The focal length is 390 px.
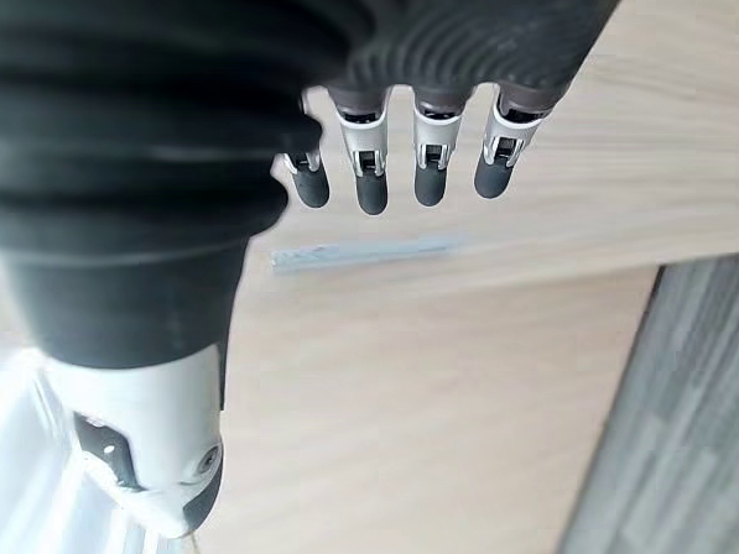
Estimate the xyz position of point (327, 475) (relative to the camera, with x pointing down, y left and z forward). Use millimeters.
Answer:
(274, 58, 528)

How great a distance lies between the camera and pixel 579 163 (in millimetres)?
528

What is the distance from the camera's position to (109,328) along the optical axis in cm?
5.0

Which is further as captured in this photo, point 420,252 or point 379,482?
point 379,482

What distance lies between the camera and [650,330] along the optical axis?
2.478ft

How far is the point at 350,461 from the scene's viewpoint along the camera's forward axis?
0.539 meters

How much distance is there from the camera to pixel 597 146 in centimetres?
52.9

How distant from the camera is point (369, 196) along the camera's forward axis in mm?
236

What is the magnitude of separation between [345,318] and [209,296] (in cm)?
40.0

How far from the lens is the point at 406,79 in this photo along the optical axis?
7.9 centimetres

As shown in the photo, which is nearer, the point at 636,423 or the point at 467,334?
the point at 467,334

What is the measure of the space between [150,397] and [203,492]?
1.18 inches

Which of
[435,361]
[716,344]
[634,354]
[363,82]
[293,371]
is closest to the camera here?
[363,82]

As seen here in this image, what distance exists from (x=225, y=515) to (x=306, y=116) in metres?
0.558

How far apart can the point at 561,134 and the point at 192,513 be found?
21.67 inches

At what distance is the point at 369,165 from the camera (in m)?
0.209

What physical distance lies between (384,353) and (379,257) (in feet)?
0.428

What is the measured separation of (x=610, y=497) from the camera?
86.4 cm

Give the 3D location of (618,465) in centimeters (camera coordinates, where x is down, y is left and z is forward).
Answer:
(40.5, -53.3, 83.8)

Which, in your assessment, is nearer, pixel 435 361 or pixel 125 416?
pixel 125 416

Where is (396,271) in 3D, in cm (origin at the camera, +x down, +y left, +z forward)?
(-0.6, -3.2, 46.5)

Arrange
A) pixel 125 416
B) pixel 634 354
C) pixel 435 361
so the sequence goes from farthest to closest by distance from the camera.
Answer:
1. pixel 634 354
2. pixel 435 361
3. pixel 125 416

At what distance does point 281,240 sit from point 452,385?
340 mm
